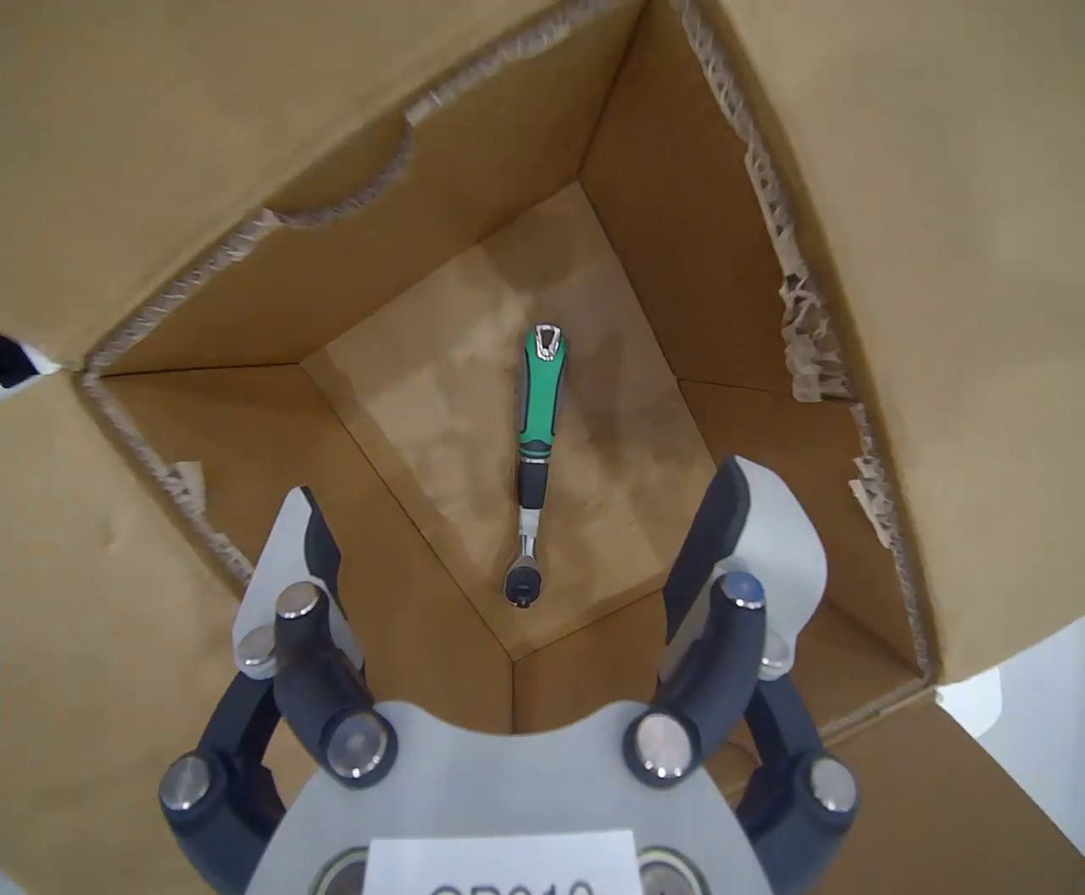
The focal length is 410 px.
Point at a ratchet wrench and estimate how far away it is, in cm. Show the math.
Location: (532, 441)
Opposite edges: (524, 608), (548, 322)
Apparent size = sqrt((548 - 524)^2 + (608 - 322)^2) = 287 px
Actual size: about 20.0 cm
Distance from the camera = focal length * actual size / apparent size = 410 * 20.0 / 287 = 28.6 cm
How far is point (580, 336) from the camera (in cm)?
28.1
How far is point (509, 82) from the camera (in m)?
0.120
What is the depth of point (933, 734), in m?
0.166
